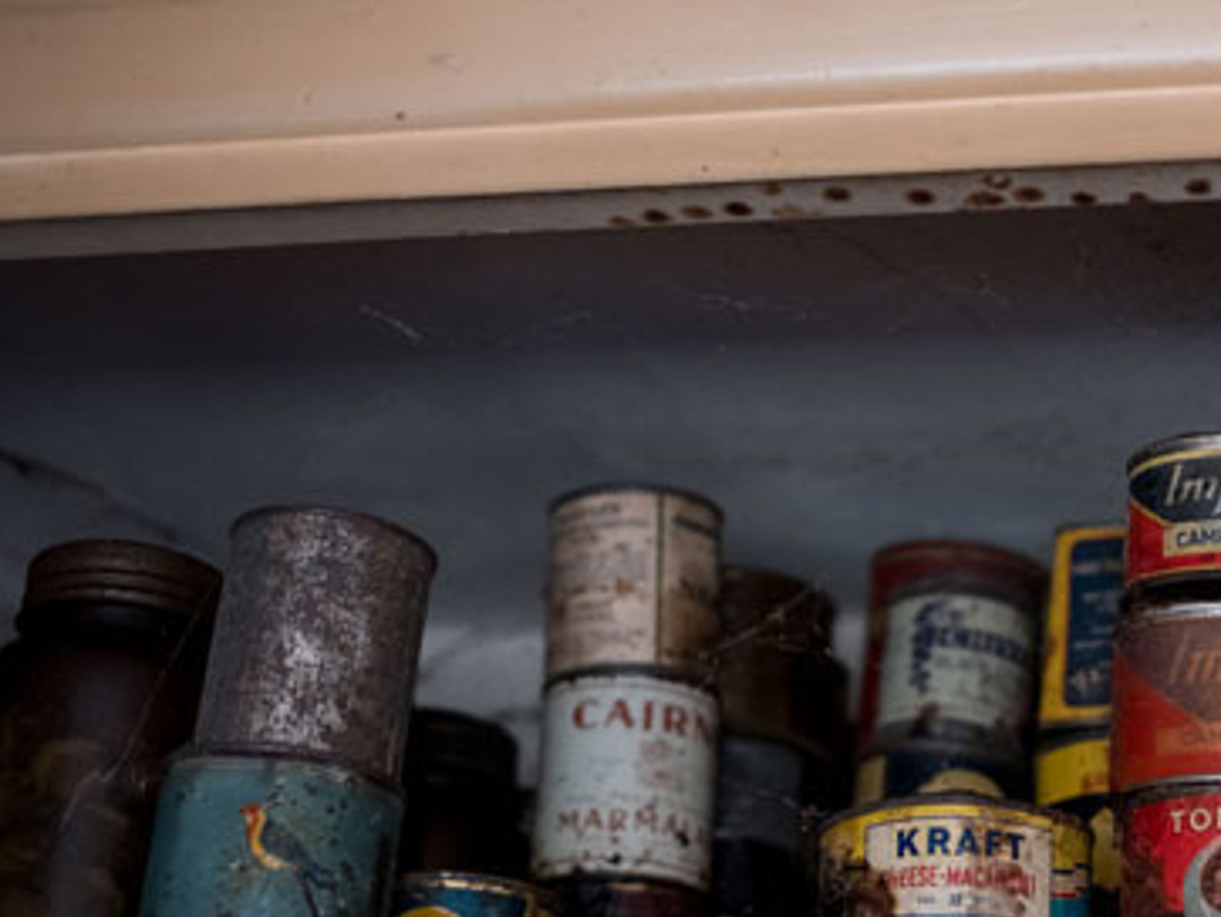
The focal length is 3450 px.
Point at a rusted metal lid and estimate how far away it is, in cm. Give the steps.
Pixel: (123, 578)
Edge pixels: (28, 571), (217, 584)
Span in the image = √((217 − 28)² + (584 − 571)²) = 189 px
True span ≈ 6.8 cm
Depth = focal length × true span ÷ span in the image = 3450 × 6.8 ÷ 189 = 124.1 cm
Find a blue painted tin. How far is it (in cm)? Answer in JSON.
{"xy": [264, 895], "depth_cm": 111.2}
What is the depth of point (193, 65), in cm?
113.8
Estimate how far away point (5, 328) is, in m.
1.298
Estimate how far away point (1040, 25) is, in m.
1.086
